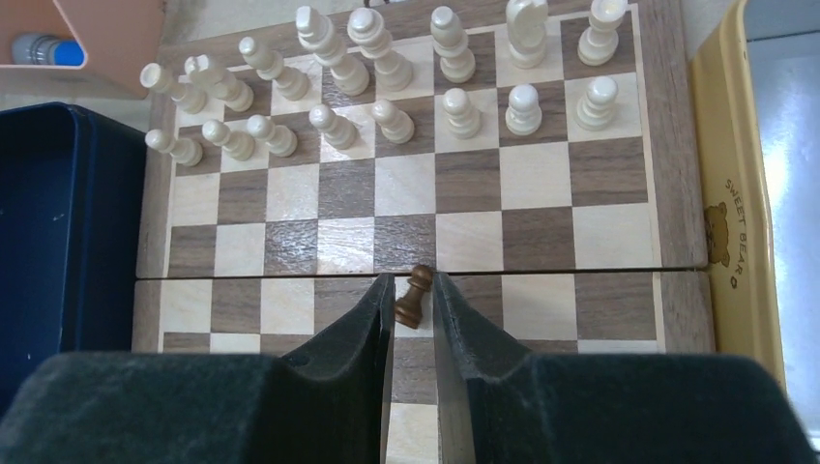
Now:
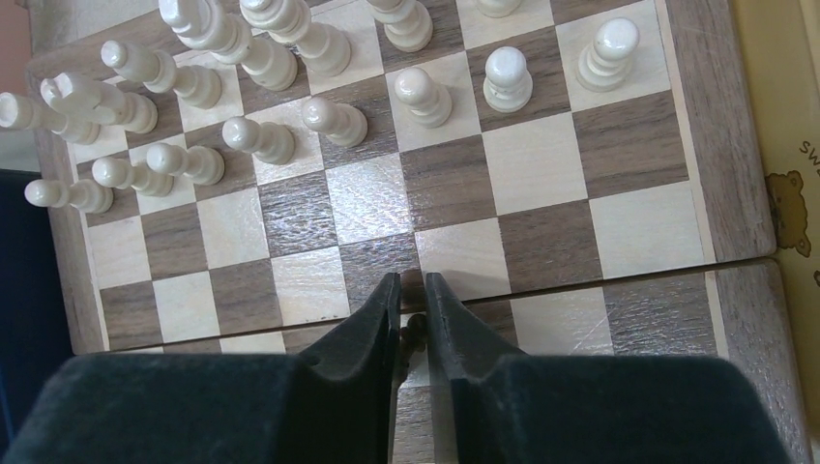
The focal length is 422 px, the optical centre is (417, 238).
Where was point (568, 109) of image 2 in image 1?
[565, 139]
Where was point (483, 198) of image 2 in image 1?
[493, 195]
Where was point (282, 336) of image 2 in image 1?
[314, 283]
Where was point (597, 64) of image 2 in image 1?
[589, 107]
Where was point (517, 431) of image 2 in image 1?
on the gripper
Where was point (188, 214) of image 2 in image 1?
[259, 177]
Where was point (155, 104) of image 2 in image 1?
[253, 92]
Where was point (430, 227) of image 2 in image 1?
[449, 212]
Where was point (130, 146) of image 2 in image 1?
[225, 119]
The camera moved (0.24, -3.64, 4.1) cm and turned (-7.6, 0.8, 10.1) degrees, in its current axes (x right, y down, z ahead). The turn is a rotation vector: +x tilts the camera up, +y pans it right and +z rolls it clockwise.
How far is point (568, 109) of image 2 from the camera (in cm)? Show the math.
In image 1: (565, 139)
Lens distortion: small
Corrected for the turn = (565, 139) rotated by (7.6, -0.8, -10.1) degrees = (540, 53)
Disparity in y = 53 - 109 = -56 px
Pixels from centre = 53 - 238 = -185 px
Depth = (focal length · move down - pixels from centre · move ahead) / disparity = (422 · (-3.64) - (-185) · 4.1) / (-56) = (-1536.08 - (-758.5)) / (-56) = -777.58 / (-56) = 13.9 cm
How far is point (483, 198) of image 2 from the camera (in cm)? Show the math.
In image 1: (493, 195)
Lens distortion: small
Corrected for the turn = (493, 195) rotated by (7.6, -0.8, -10.1) degrees = (475, 125)
Disparity in y = 125 - 198 = -73 px
Pixels from centre = 125 - 238 = -113 px
Depth = (focal length · move down - pixels from centre · move ahead) / disparity = (422 · (-3.64) - (-113) · 4.1) / (-73) = (-1536.08 - (-463.3)) / (-73) = -1072.78 / (-73) = 14.7 cm
